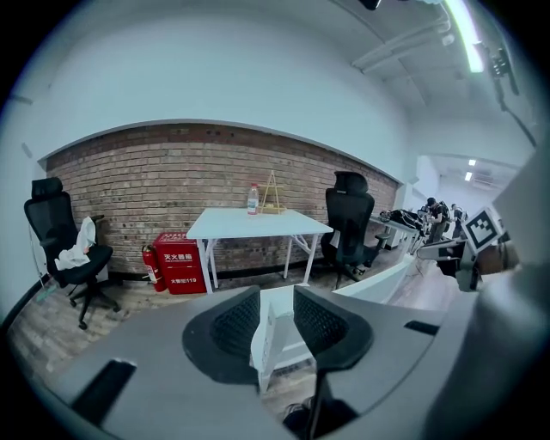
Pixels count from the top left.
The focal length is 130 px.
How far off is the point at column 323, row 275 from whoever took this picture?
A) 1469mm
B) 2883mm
A
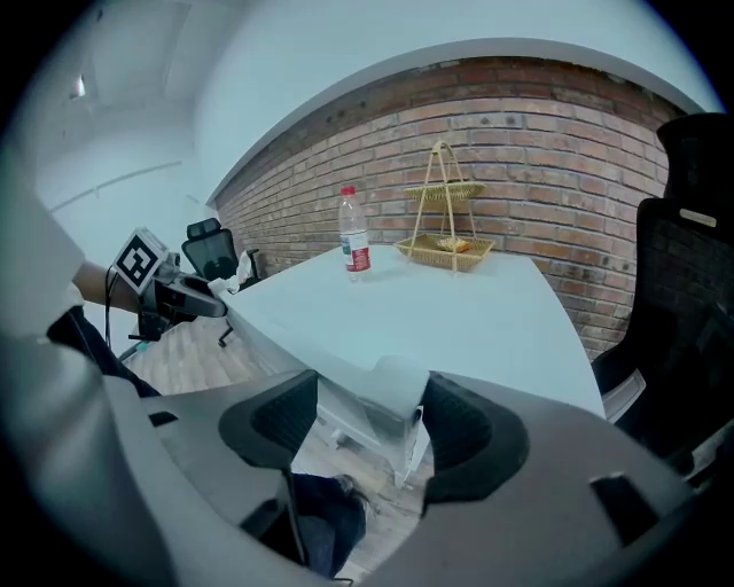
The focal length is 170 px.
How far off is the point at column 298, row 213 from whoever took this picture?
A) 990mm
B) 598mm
A
